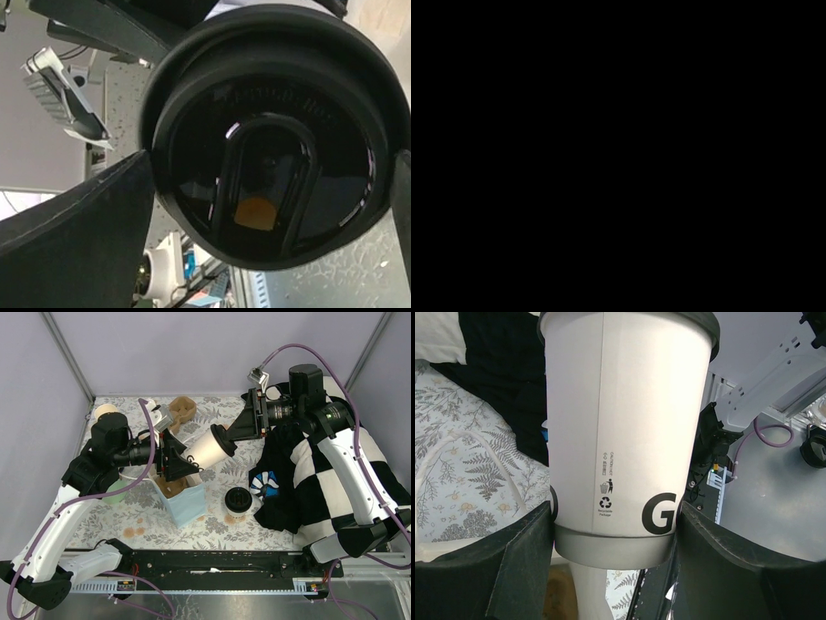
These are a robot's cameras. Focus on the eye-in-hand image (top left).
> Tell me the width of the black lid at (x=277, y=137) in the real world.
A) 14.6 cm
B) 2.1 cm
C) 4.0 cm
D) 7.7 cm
D
